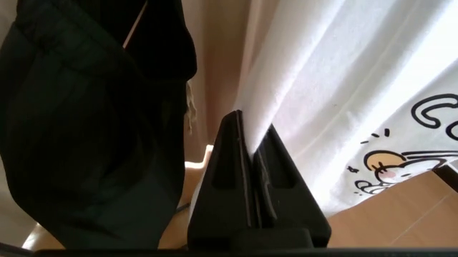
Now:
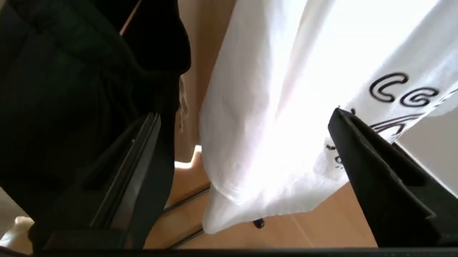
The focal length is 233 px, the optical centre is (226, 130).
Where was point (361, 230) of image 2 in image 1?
[376, 229]
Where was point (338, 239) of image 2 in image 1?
[353, 238]
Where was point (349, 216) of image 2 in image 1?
[364, 215]
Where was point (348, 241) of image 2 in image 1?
[363, 240]
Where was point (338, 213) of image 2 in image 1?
[353, 211]
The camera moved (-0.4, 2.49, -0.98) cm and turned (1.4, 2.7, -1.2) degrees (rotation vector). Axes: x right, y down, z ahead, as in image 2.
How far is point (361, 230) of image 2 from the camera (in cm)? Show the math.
Same point in image 1: (376, 229)
Lens distortion: small
Corrected for the turn = (376, 229) rotated by (-1.4, -2.7, 1.2) degrees = (360, 236)
Shift in y = 236 − 230 = 6 px, too small to triangulate
Depth ≈ 117.1 cm
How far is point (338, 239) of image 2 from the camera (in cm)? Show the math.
Same point in image 1: (353, 238)
Lens distortion: small
Corrected for the turn = (353, 238) rotated by (-1.4, -2.7, 1.2) degrees = (338, 245)
Shift in y = 245 − 239 = 6 px, too small to triangulate
Depth ≈ 113.0 cm
